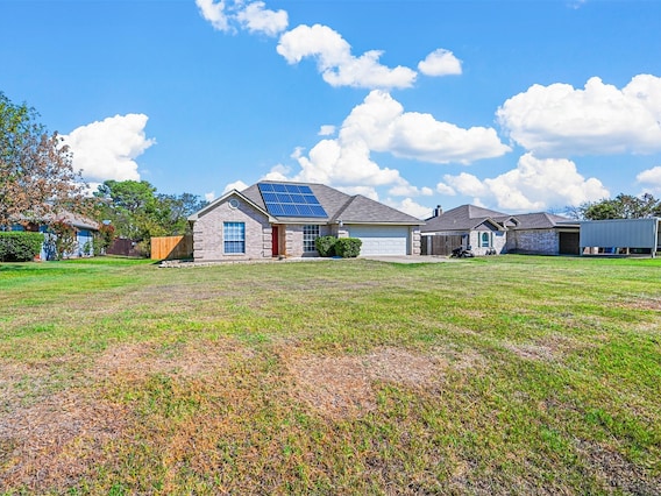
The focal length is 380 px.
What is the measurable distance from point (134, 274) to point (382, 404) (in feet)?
46.6

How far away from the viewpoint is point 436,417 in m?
3.32

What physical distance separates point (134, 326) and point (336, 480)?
4.55 metres

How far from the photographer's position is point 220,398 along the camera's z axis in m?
3.55

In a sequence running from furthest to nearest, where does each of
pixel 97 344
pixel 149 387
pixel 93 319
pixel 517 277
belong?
pixel 517 277 > pixel 93 319 > pixel 97 344 > pixel 149 387

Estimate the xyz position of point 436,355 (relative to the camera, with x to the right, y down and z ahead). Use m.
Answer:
(1.28, 1.29, 4.64)

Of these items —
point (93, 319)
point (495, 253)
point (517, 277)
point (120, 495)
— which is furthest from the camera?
point (495, 253)

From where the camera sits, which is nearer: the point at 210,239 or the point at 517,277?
the point at 517,277

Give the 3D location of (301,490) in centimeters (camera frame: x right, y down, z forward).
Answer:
(-19, 159, 251)

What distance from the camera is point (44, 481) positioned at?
2.52 meters

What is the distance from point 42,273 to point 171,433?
16371 mm

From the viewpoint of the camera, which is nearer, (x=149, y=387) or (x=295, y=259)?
(x=149, y=387)

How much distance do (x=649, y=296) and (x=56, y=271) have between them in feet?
65.3

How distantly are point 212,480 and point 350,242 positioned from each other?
2136 cm

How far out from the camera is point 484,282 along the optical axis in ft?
36.2

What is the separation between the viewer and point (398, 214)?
27125 mm

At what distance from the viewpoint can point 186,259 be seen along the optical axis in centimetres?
2492

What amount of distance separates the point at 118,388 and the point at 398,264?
15500mm

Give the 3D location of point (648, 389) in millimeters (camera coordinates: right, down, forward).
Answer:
(3126, 1390, 3834)

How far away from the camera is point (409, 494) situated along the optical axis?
2506mm

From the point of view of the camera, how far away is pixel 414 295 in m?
8.73

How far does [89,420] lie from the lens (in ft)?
10.4

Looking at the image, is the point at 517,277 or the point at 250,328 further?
the point at 517,277
